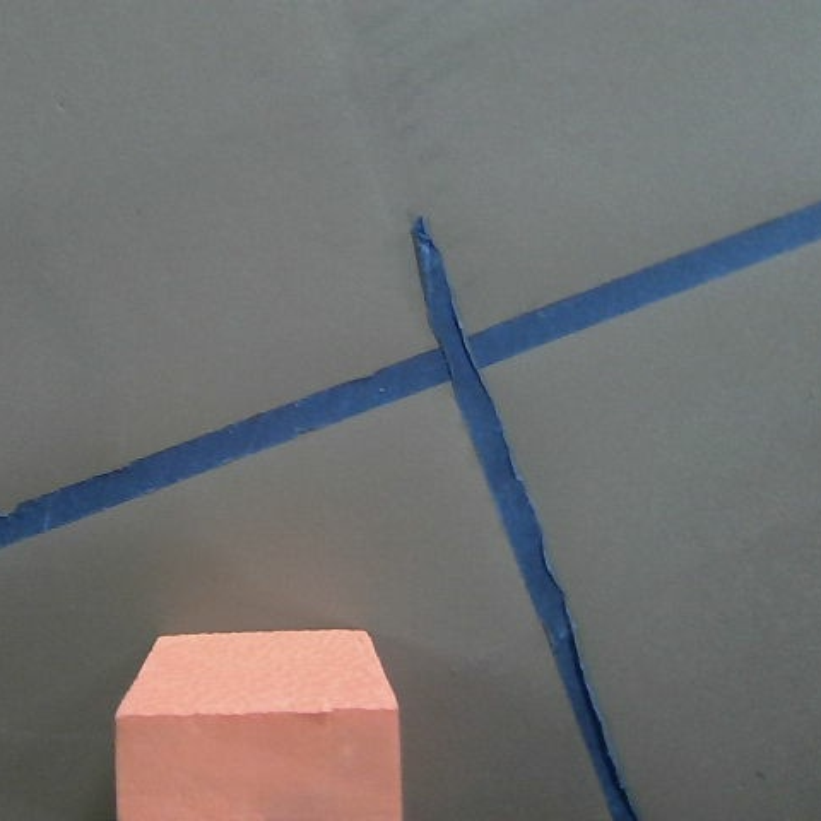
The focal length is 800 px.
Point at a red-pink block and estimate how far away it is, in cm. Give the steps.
Position in the image: (238, 726)
Edge pixels: (115, 725), (397, 725)
Span in the image = 397 - 115 = 282 px
Real span ≈ 5.8 cm
Depth = focal length · real span / span in the image = 800 · 5.8 / 282 = 16.5 cm
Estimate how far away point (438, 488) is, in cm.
22.4
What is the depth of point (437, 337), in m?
0.223
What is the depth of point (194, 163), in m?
0.221
